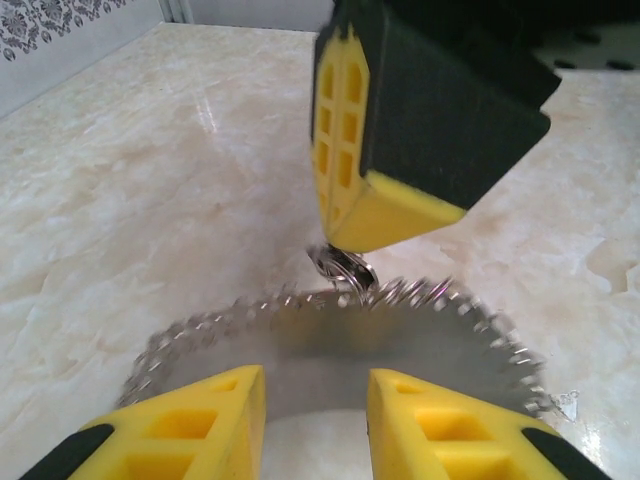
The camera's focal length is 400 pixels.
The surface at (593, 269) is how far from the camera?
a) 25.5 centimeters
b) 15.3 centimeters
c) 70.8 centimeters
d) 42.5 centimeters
a
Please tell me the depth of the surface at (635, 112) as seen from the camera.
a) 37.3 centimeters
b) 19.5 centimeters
a
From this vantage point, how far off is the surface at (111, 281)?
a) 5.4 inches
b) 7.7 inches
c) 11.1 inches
c
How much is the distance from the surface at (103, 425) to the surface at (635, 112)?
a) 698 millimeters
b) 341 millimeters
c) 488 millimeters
c
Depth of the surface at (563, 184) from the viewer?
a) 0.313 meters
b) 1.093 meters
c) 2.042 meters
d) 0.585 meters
a
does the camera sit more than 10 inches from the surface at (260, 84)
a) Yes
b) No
a
